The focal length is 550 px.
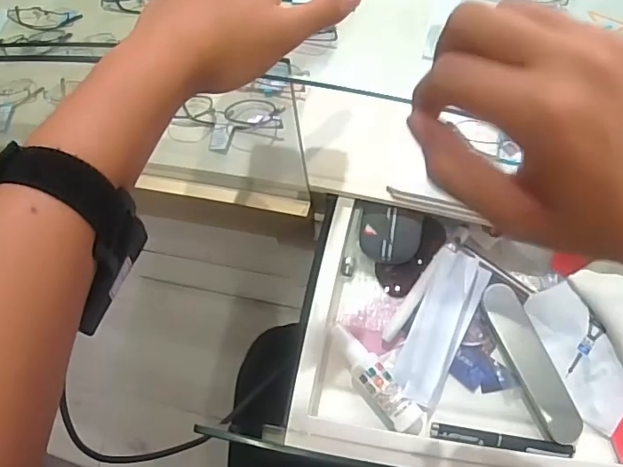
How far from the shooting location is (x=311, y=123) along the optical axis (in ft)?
1.793

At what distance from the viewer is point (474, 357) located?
19.82 inches

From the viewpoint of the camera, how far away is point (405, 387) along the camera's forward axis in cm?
47.9

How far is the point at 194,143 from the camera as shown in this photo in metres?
0.548

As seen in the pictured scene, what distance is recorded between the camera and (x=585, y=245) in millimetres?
190

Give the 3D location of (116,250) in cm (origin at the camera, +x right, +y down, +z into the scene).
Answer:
(-9.3, 0.5, 24.8)

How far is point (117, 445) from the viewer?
1108 mm

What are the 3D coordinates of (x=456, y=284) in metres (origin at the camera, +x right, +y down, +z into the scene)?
(0.134, 0.047, 0.493)

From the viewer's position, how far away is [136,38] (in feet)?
0.865

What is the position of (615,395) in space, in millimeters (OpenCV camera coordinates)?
(302, 161, 470)

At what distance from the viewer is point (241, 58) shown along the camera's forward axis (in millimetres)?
293

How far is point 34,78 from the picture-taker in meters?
0.586
